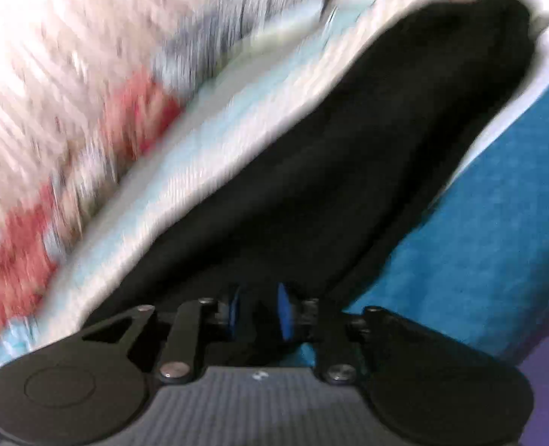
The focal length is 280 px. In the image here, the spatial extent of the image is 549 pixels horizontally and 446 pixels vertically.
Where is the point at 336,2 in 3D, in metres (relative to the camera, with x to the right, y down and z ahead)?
(0.145, -0.487, 0.475)

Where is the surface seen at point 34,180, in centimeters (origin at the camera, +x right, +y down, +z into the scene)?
(-135.3, -24.4, 116.0)

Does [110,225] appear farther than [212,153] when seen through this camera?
Yes

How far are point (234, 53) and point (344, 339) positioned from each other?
0.746m

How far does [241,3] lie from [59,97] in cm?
108.7

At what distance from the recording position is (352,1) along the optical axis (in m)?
0.424

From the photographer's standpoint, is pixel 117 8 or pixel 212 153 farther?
pixel 117 8

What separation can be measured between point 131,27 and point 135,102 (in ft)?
2.458

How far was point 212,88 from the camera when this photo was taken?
0.638m

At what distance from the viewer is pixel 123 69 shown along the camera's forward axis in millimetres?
1103

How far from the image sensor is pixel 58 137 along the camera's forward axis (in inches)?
44.22

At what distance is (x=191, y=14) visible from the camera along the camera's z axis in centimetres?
71.7

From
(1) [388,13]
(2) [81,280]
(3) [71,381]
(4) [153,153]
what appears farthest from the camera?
(4) [153,153]

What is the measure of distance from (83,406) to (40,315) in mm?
1078

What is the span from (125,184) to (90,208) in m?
0.190

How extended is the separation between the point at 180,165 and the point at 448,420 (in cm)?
47.6

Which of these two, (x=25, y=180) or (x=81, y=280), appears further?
(x=25, y=180)

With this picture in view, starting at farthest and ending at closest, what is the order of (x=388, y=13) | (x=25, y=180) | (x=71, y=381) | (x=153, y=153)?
(x=25, y=180) → (x=153, y=153) → (x=388, y=13) → (x=71, y=381)

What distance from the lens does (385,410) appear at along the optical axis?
4.3 cm

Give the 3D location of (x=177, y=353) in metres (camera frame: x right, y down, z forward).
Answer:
(-0.023, 0.032, 0.061)

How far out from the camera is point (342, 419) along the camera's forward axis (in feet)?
0.138

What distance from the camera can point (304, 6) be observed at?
0.525 meters

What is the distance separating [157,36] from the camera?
107.4 centimetres
